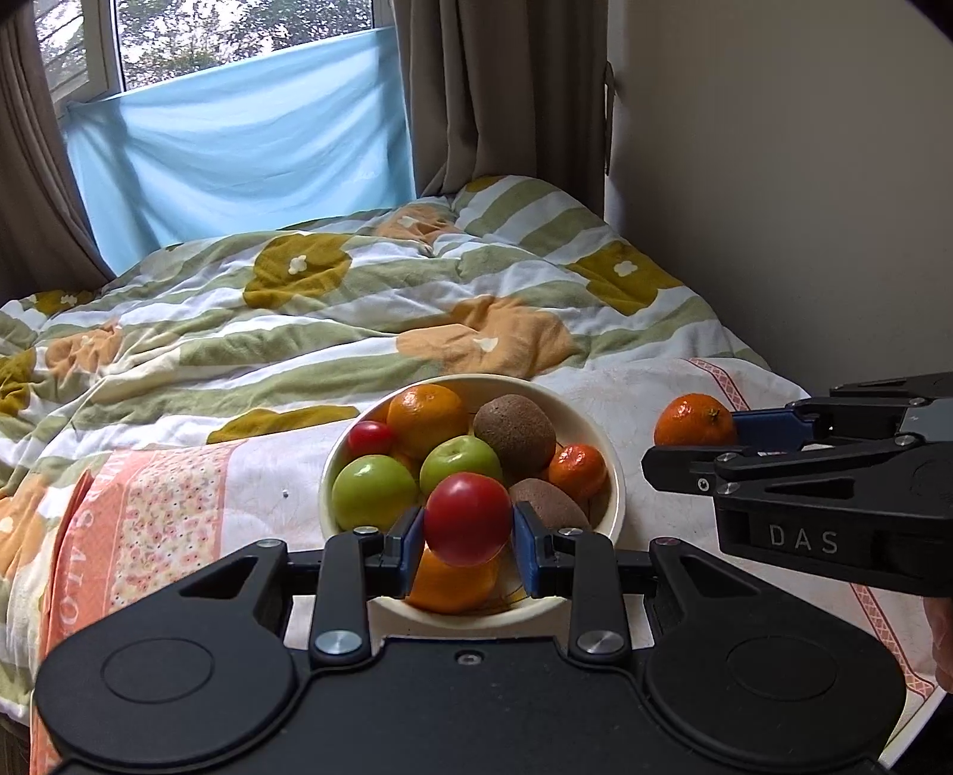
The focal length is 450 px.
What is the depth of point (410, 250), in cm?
87.2
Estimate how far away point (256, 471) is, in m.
0.335
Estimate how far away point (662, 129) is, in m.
0.943
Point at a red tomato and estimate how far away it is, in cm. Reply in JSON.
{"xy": [468, 515], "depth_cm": 13.9}
